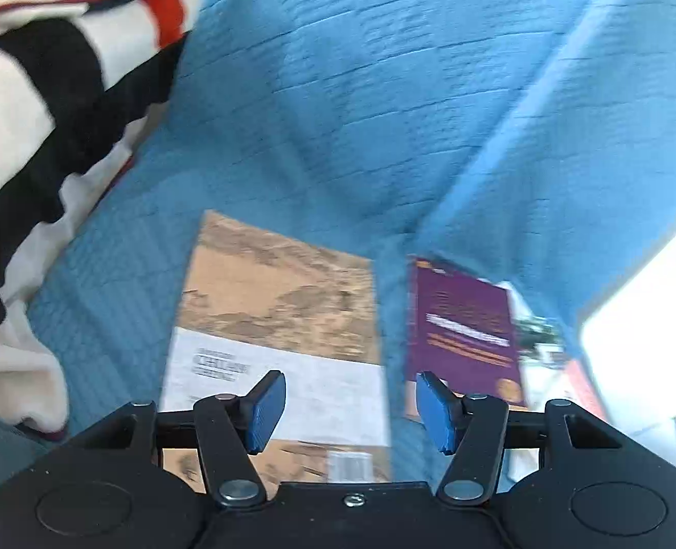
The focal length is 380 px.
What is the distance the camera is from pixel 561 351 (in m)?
0.493

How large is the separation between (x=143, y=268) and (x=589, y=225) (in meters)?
0.530

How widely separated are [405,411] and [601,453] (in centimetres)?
29.2

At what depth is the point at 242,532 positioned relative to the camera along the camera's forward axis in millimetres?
47

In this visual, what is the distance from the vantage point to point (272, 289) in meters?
0.346

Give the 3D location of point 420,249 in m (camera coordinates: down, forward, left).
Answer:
(-0.032, 0.470, -0.103)

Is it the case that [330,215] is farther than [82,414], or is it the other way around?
[330,215]

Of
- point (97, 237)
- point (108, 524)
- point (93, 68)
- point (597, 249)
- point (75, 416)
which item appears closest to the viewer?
point (108, 524)

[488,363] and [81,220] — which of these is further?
[488,363]

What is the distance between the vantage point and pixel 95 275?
0.278 meters

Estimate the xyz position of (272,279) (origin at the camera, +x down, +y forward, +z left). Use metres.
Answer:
(0.004, 0.353, 0.061)

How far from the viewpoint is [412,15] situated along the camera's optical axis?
1.032ft

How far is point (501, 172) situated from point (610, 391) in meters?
0.474

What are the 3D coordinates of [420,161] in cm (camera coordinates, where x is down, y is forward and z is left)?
(-13.2, 42.2, -9.4)

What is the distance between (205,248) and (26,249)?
0.544ft

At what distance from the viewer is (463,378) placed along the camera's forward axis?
37.1 centimetres

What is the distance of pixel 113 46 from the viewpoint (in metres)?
0.262

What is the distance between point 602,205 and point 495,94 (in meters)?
0.213

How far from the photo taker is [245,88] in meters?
0.380

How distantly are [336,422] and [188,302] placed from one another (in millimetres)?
156

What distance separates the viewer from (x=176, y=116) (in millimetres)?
391

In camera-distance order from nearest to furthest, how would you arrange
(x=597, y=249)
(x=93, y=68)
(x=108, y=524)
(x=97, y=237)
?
(x=108, y=524) → (x=93, y=68) → (x=97, y=237) → (x=597, y=249)

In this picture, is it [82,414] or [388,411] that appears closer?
[82,414]
